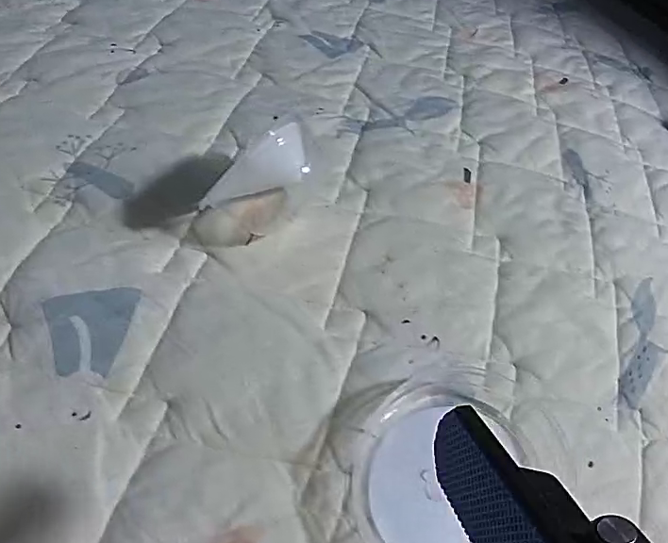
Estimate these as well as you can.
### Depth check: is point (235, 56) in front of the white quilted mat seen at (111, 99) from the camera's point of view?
nope

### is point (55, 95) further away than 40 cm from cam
nope

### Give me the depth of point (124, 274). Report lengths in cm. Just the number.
25.1

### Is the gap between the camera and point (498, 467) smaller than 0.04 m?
nope

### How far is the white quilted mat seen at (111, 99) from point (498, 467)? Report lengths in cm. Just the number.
31.3

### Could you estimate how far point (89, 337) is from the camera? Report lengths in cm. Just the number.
22.7

